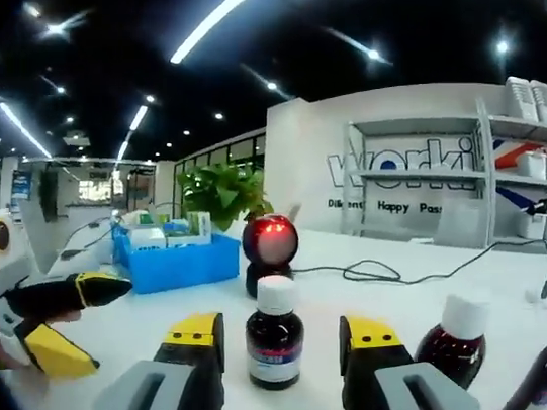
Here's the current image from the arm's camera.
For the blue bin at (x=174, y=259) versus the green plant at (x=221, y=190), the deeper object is the green plant.
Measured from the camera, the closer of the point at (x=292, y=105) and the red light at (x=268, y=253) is the red light at (x=268, y=253).
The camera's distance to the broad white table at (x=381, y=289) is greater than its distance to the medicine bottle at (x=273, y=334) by 209 mm.
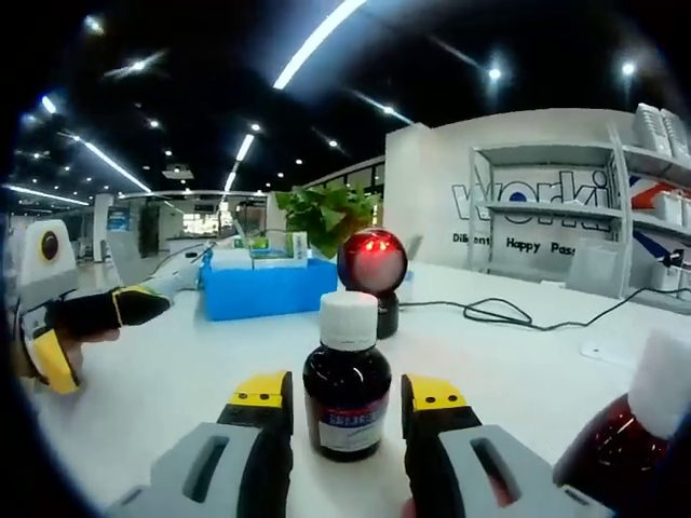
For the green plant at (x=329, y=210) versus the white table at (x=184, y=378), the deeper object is the green plant.
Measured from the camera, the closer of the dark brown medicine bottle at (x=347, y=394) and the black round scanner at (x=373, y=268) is the dark brown medicine bottle.
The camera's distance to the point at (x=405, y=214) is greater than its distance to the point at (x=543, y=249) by 1389 mm.
